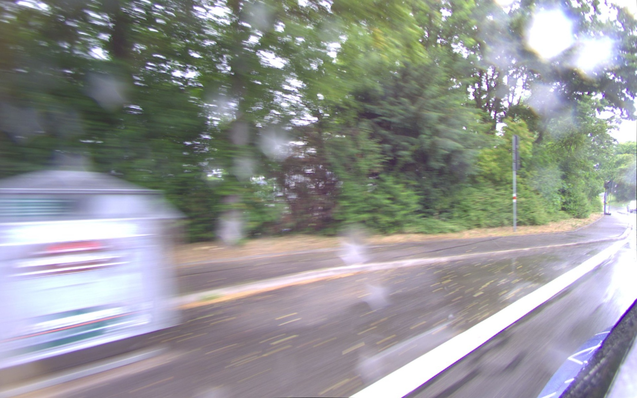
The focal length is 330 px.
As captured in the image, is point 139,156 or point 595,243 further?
point 595,243

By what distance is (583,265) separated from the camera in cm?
720

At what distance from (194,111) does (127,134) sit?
1219mm

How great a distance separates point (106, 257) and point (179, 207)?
1798mm

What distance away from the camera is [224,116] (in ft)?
21.6

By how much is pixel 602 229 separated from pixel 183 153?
16.7 metres

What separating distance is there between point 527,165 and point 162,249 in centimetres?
1495

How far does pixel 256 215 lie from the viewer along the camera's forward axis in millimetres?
8105

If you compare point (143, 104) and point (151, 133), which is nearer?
point (143, 104)

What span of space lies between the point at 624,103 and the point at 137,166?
19790mm

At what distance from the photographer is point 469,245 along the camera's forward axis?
29.3 ft

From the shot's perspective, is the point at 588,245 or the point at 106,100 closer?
the point at 106,100

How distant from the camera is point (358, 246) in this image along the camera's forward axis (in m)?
8.16

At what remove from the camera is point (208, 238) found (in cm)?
757

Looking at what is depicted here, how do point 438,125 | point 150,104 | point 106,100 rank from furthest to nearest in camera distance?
point 438,125 > point 150,104 > point 106,100

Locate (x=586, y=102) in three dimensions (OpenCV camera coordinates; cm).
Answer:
(1632, -533, 1978)

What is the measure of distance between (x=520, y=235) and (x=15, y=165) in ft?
43.2

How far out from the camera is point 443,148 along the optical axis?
32.3 ft

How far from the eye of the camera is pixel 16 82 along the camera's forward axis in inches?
180

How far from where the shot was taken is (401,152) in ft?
31.1

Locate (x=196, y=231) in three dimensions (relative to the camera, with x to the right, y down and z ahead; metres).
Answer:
(-2.61, 0.77, 7.31)

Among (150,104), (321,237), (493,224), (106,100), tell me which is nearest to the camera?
(106,100)

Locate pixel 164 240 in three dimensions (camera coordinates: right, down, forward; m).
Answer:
(-3.21, 0.94, 7.06)
